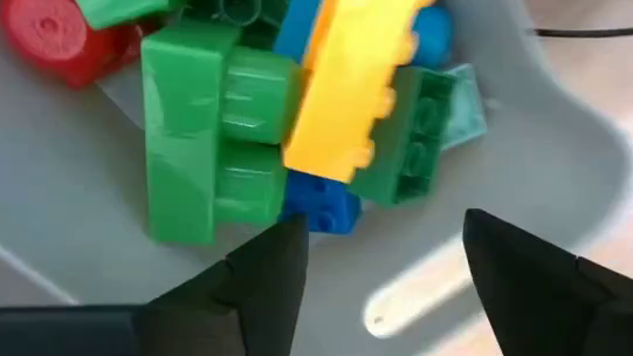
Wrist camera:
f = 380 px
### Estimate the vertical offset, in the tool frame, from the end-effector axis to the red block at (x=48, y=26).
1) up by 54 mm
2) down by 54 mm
1)

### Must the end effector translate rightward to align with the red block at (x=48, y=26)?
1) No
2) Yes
1)

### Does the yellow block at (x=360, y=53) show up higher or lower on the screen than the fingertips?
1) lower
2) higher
2)

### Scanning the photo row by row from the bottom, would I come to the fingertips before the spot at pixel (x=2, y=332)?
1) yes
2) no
2)

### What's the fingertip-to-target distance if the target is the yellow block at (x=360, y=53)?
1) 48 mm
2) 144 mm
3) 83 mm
1)

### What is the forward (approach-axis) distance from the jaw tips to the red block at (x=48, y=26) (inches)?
0.3 in.

